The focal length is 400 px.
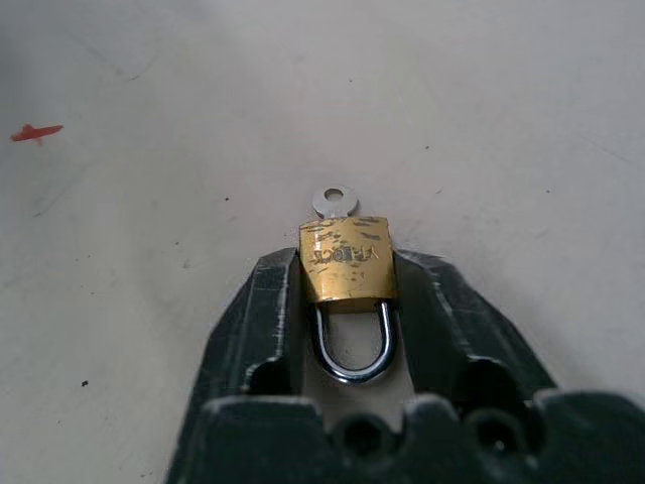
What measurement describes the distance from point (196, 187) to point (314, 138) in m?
0.041

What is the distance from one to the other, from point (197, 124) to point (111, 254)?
0.171ft

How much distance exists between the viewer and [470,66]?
5.70 inches

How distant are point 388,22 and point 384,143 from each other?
0.203 ft

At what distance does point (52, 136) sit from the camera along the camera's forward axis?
0.432 ft

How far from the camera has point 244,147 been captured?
128 mm

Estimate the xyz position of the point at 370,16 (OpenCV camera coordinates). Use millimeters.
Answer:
(21, -89, 158)

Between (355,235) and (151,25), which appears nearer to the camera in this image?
(355,235)

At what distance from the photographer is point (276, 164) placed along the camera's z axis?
124 millimetres

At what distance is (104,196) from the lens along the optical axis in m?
0.119

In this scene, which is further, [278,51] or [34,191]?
[278,51]

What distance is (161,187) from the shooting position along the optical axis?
121 millimetres

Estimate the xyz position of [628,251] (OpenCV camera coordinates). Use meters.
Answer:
(0.085, 0.003, 0.107)

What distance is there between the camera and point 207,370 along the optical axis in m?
0.067

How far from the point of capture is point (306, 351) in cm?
9.8

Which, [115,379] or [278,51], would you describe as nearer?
[115,379]

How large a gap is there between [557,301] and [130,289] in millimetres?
110

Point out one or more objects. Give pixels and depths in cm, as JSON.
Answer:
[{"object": "key", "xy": [335, 201], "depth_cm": 11.6}, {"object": "brass padlock", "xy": [347, 264], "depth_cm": 9.7}]
